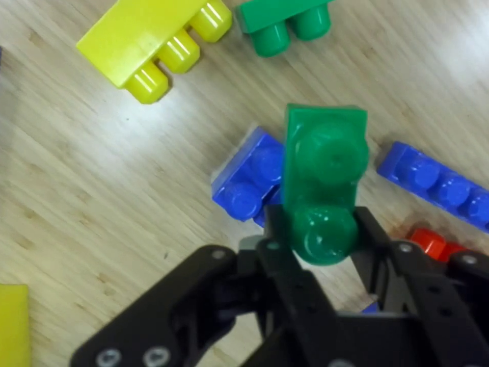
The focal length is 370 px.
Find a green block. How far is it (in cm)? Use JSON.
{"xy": [328, 152], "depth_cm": 14.2}
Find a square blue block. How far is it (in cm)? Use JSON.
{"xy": [244, 178], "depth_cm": 26.9}
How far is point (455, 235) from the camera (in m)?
0.35
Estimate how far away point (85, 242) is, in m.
0.31
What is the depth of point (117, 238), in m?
0.31
